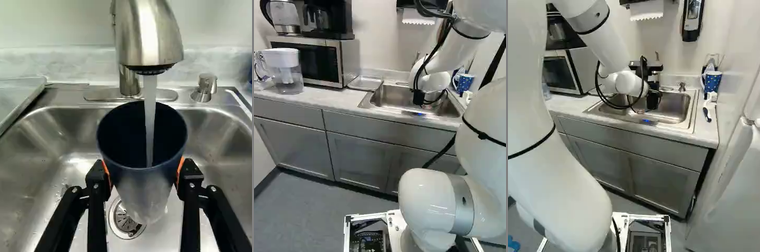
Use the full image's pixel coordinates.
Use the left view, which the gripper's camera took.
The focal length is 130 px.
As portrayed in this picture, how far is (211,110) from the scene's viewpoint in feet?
0.940

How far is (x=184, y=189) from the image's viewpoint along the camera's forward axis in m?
0.111

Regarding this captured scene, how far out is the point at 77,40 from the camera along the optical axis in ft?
1.227

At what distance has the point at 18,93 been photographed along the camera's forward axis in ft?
1.320

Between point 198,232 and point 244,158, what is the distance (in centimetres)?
26.0

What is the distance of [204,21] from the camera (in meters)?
0.292

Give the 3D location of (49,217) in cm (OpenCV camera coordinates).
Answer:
(-20.8, 25.1, 35.7)

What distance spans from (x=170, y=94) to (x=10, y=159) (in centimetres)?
40.7

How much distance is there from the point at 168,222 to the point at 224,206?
297 millimetres

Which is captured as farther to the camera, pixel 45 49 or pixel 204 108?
pixel 45 49

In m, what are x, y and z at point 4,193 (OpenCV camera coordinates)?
(-0.256, 0.144, 0.284)

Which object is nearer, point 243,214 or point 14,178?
point 243,214

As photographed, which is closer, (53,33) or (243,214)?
(243,214)

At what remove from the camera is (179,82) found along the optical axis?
373 mm

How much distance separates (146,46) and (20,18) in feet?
1.472

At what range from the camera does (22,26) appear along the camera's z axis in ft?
1.204

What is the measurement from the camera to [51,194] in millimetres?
388
